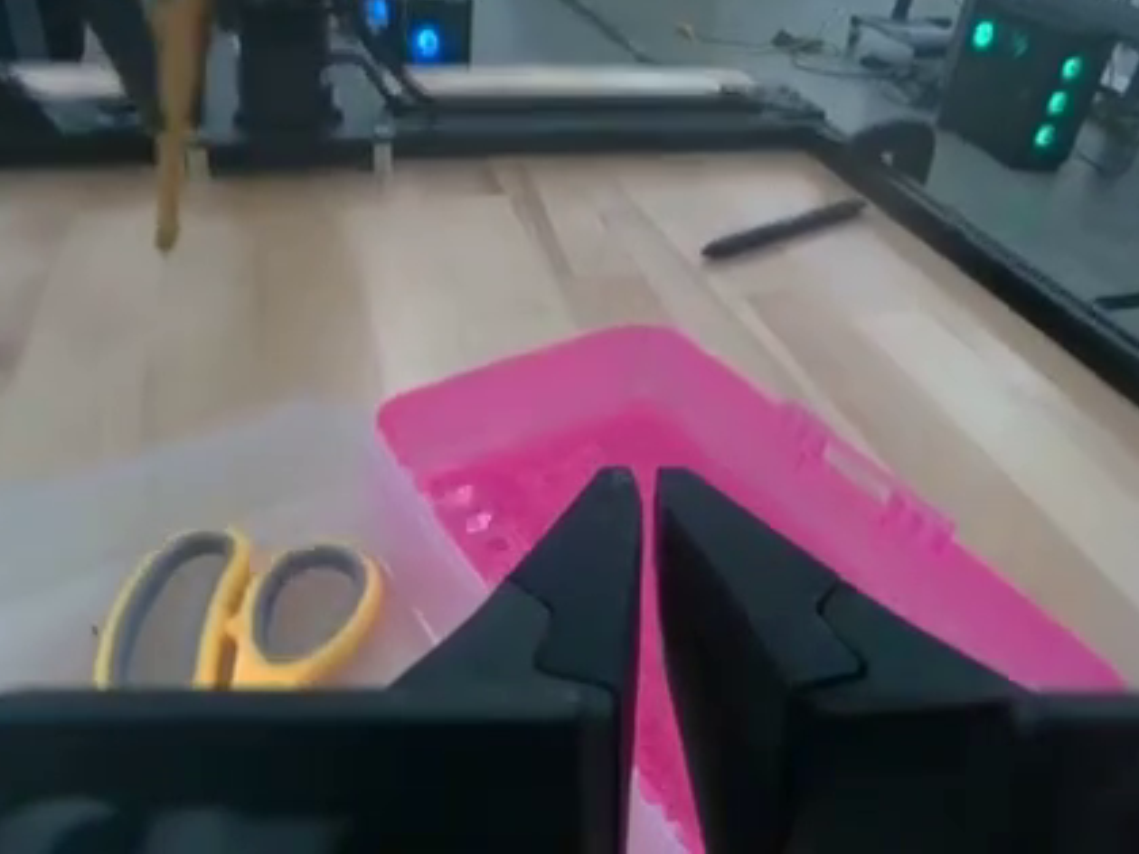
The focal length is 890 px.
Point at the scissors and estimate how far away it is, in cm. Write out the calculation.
Location: (210, 627)
Edge pixels: (112, 608), (378, 608)
Apparent size = 378 - 112 = 266 px
Physical size ~ 7.5 cm
Distance = focal length * physical size / apparent size = 890 * 7.5 / 266 = 25.1 cm
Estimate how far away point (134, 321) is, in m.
0.388
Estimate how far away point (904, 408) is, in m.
0.387
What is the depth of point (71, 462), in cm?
31.2
